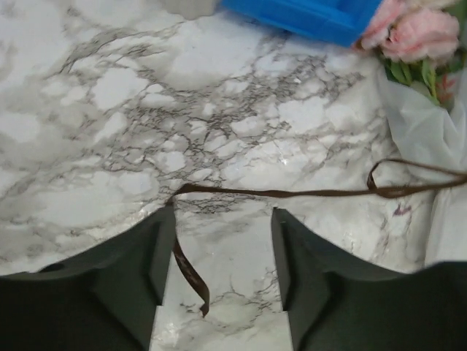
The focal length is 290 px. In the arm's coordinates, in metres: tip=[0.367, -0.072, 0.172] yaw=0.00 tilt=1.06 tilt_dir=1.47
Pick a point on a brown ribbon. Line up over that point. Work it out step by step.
Brown ribbon: pixel (195, 281)
Going straight down, the gripper lands at: (203, 222)
Offset right in the picture ≈ -0.007 m
Offset up in the picture ≈ -0.059 m
Picture right, in the arm's axes = (cos(yaw), sin(yaw)) = (cos(0.00), sin(0.00)) = (1.000, 0.000)
Picture up, in the arm's axes = (-sin(yaw), cos(yaw)) = (0.000, 1.000)
Move = offset right * picture right + offset up * picture up = -0.007 * (1.000, 0.000) + (-0.059) * (0.000, 1.000) = (-0.007, -0.059) m
Goal = tip + move = (0.367, -0.072) + (-0.007, -0.059) = (0.360, -0.131) m
Distance to move = sqrt((-0.007)^2 + (-0.059)^2) = 0.059 m
Lined up to begin with (within 0.02 m)? 0.059 >= 0.02, so no
